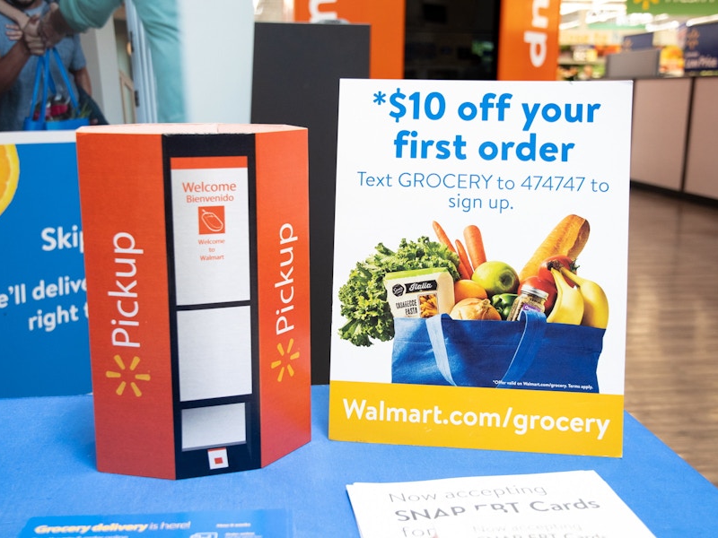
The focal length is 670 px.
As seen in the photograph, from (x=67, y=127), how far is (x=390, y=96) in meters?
1.03

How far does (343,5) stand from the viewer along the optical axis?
14.5ft

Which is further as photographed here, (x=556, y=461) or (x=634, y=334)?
(x=634, y=334)

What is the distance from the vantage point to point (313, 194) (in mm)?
1090

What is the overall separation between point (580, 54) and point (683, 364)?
13866 millimetres

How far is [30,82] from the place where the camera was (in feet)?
4.81

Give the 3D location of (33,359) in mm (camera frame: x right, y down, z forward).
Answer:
(-717, 199, 1475)

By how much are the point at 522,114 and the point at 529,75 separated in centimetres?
447

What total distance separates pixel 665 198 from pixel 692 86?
4.71 feet

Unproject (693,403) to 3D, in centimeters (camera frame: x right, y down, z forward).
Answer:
(146, 59, 293)

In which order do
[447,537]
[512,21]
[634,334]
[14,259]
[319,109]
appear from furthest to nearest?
[512,21] → [634,334] → [14,259] → [319,109] → [447,537]

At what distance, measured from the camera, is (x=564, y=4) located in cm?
1733

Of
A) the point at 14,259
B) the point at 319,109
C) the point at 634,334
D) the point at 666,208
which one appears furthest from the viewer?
the point at 666,208

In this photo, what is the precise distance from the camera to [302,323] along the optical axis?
780mm

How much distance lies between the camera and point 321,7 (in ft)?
14.4

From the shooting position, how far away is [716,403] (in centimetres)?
293

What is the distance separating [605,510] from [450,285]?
29cm

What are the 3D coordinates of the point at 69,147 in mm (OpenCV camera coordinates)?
(-628, -264, 1452)

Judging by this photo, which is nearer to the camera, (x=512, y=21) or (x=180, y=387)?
(x=180, y=387)

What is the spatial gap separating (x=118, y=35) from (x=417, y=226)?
1.09m

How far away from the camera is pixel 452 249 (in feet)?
2.62

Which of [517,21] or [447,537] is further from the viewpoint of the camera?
[517,21]

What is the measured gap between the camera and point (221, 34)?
1334mm
